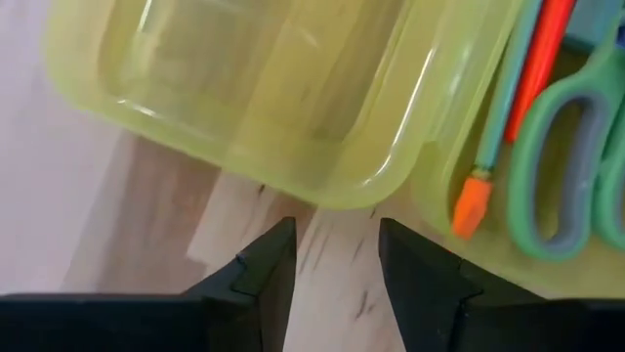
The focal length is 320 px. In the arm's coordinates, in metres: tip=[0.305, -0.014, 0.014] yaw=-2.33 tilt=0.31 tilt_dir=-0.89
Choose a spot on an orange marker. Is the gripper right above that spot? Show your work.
Orange marker: at (543, 50)
Where the gripper would land: (333, 217)
Gap right in the picture: about 0.077 m
Gap up in the picture: about 0.067 m
Picture right, in the arm's axes = (cos(yaw), sin(yaw)) = (cos(-2.33), sin(-2.33)) = (-0.688, -0.725)
Picture up, in the arm's axes = (-sin(yaw), cos(yaw)) = (0.725, -0.688)
Move = gap right * picture right + gap up * picture up = 0.077 * (-0.688, -0.725) + 0.067 * (0.725, -0.688) = (-0.004, -0.102) m
New position = tip + move = (0.305, -0.014) + (-0.004, -0.102) = (0.301, -0.116) m
Distance to move = sqrt((-0.004)^2 + (-0.102)^2) = 0.102 m
Lined up (within 0.02 m)? 0.102 >= 0.02, so no
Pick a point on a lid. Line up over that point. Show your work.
Lid: at (303, 91)
Where the gripper would land: (333, 217)
Gap right in the picture: about -0.013 m
Gap up in the picture: about 0.056 m
Picture right, in the arm's axes = (cos(yaw), sin(yaw)) = (cos(-2.33), sin(-2.33)) = (-0.688, -0.725)
Picture up, in the arm's axes = (-sin(yaw), cos(yaw)) = (0.725, -0.688)
Move = gap right * picture right + gap up * picture up = -0.013 * (-0.688, -0.725) + 0.056 * (0.725, -0.688) = (0.050, -0.029) m
New position = tip + move = (0.305, -0.014) + (0.050, -0.029) = (0.355, -0.043) m
Distance to move = sqrt(0.050^2 + (-0.029)^2) = 0.058 m
Lined up to begin with (within 0.02 m)? 0.058 >= 0.02, so no
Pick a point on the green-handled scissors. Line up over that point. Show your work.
Green-handled scissors: at (591, 197)
Where the gripper would land: (333, 217)
Gap right in the picture: about 0.101 m
Gap up in the picture: about 0.011 m
Picture right, in the arm's axes = (cos(yaw), sin(yaw)) = (cos(-2.33), sin(-2.33)) = (-0.688, -0.725)
Picture up, in the arm's axes = (-sin(yaw), cos(yaw)) = (0.725, -0.688)
Move = gap right * picture right + gap up * picture up = 0.101 * (-0.688, -0.725) + 0.011 * (0.725, -0.688) = (-0.062, -0.081) m
New position = tip + move = (0.305, -0.014) + (-0.062, -0.081) = (0.243, -0.095) m
Distance to move = sqrt((-0.062)^2 + (-0.081)^2) = 0.102 m
Lined up to begin with (within 0.02 m)? 0.102 >= 0.02, so no
